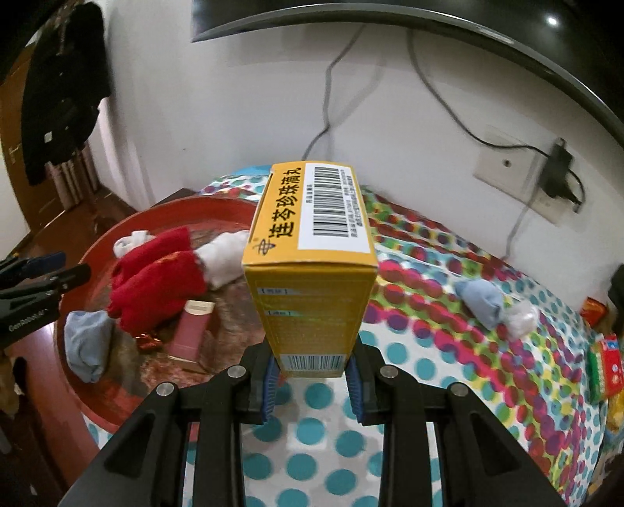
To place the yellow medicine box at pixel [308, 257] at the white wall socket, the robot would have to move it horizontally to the right in the image.
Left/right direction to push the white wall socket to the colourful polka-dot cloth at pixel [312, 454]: left.
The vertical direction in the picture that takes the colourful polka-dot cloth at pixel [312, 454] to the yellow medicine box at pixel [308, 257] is up.
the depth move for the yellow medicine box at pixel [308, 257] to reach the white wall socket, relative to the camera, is farther
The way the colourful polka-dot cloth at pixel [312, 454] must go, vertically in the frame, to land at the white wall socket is up.
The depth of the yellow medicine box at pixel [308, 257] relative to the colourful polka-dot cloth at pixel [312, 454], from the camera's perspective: closer.
